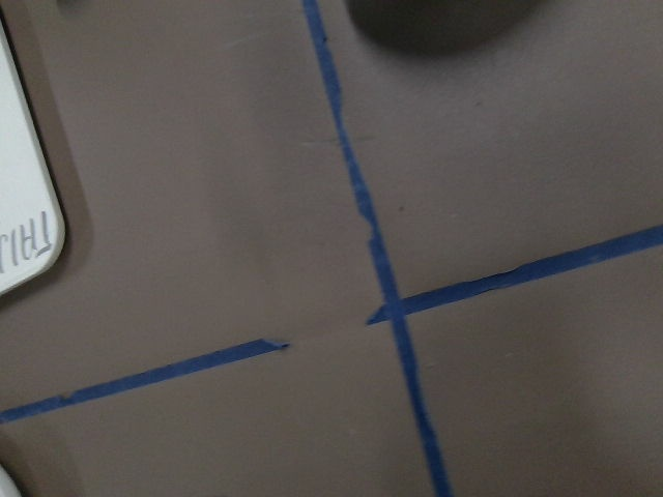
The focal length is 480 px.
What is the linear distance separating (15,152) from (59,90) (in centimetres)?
6.1

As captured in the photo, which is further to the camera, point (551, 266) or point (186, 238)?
point (186, 238)

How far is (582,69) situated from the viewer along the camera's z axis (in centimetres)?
26.8

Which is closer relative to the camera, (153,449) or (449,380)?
(449,380)

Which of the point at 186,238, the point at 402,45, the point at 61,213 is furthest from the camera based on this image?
the point at 61,213

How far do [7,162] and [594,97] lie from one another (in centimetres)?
42.1

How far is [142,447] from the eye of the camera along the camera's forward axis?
341mm

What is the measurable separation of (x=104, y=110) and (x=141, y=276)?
130 mm

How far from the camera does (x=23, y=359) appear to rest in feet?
1.218

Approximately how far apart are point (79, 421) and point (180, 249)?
154mm

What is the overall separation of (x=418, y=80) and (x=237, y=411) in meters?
0.244

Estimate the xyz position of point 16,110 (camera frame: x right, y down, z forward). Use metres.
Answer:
(-0.253, -0.109, 0.381)

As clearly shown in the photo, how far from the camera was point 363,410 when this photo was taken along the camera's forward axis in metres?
0.298

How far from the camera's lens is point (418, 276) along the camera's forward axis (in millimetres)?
291

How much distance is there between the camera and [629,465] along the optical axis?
256mm

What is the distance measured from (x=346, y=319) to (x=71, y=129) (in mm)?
259

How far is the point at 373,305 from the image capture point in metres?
0.298

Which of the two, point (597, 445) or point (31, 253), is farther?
point (31, 253)

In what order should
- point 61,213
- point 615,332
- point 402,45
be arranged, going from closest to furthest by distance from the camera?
1. point 615,332
2. point 402,45
3. point 61,213

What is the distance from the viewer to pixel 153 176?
346 millimetres

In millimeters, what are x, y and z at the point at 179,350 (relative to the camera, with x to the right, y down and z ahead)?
(-107, 73, 335)

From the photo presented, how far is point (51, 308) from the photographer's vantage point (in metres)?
0.366

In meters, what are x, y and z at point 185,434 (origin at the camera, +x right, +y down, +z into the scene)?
(-0.102, 0.130, 0.332)
